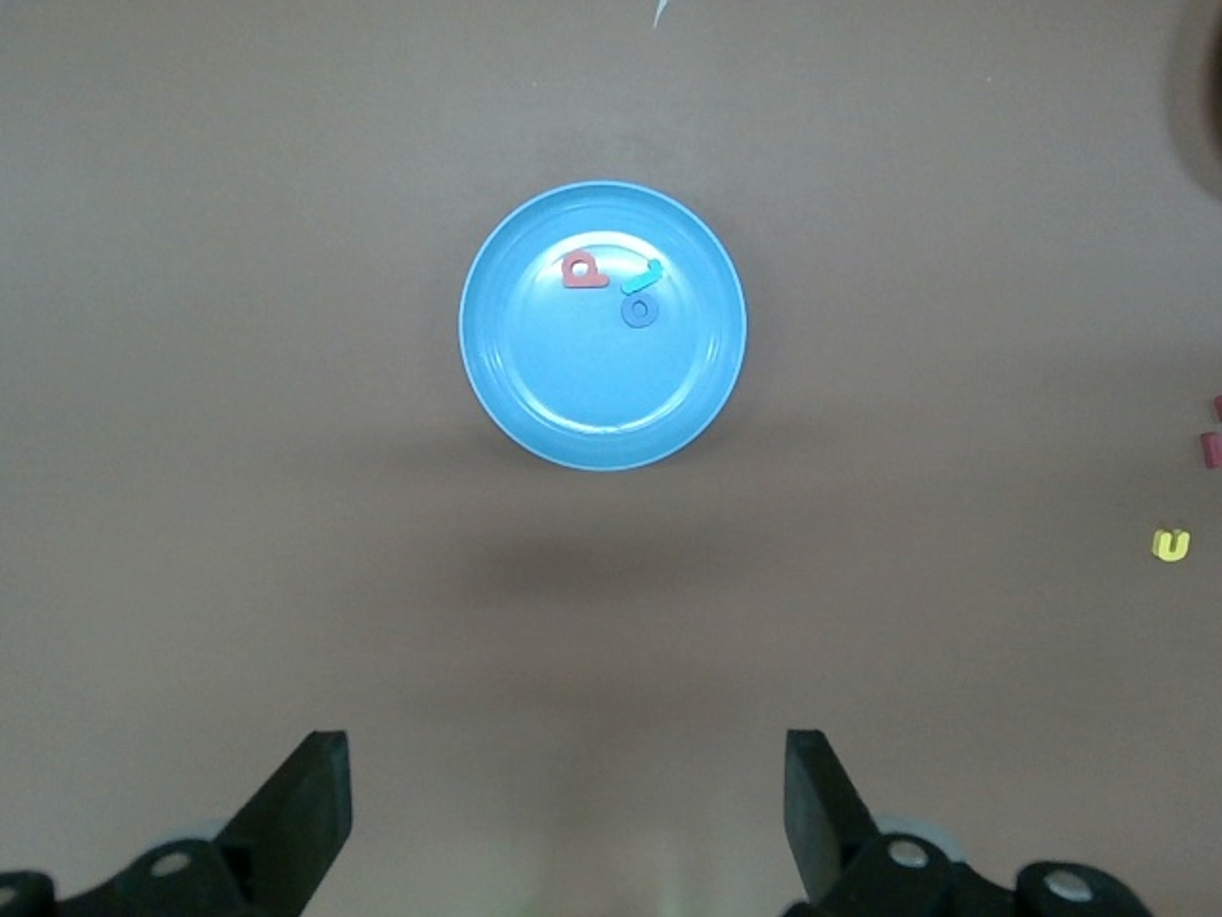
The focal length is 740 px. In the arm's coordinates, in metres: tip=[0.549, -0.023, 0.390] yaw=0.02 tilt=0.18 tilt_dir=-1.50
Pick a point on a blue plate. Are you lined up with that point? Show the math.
Blue plate: pixel (604, 377)
Spot straight below the gripper: (596, 408)
Gap right in the image ≈ 0.005 m
Gap up in the image ≈ 0.023 m
Image right, in the arm's axes = (cos(yaw), sin(yaw)) = (cos(0.02), sin(0.02)) = (1.000, 0.020)
Image up, in the arm's axes = (-sin(yaw), cos(yaw)) = (-0.020, 1.000)
Move = gap right · image right + gap up · image up = 0.005 · (1.000, 0.020) + 0.023 · (-0.020, 1.000) = (0.005, 0.023) m
New position = tip + move = (0.549, -0.023) + (0.005, 0.023) = (0.554, 0.000) m
Distance to move = √(0.005² + 0.023²) = 0.024 m
Lined up (within 0.02 m)? 0.024 ≥ 0.02, so no
